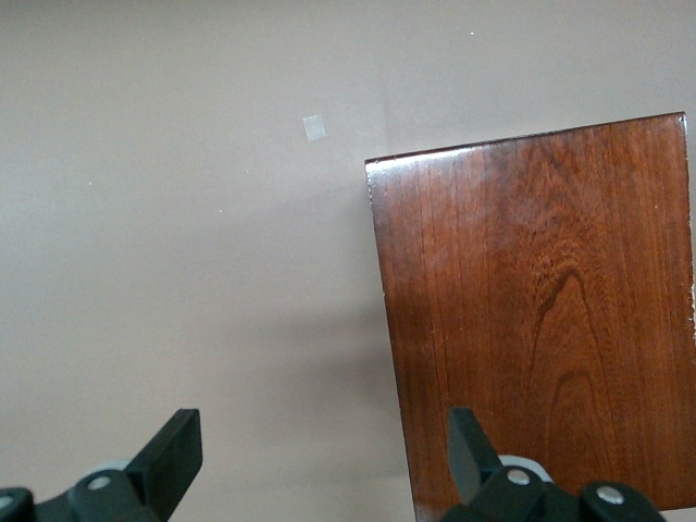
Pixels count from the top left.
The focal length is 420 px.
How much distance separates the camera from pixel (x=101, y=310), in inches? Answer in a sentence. Seen from the camera, pixel (x=101, y=310) lies at a depth of 23.2 inches.
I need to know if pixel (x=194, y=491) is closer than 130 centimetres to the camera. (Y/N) Y.
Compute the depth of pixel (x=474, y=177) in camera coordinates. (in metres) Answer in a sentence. In this image, the depth of pixel (x=474, y=177) is roughly 0.342 metres.
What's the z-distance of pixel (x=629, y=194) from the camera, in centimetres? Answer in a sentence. The distance between the lens and pixel (x=629, y=194) is 33.9 centimetres.
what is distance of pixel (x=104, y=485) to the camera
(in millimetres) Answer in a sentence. The camera is separated from pixel (x=104, y=485) by 107 millimetres.
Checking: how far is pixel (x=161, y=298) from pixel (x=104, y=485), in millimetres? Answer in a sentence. The distance from pixel (x=161, y=298) to pixel (x=104, y=485) is 518 millimetres.
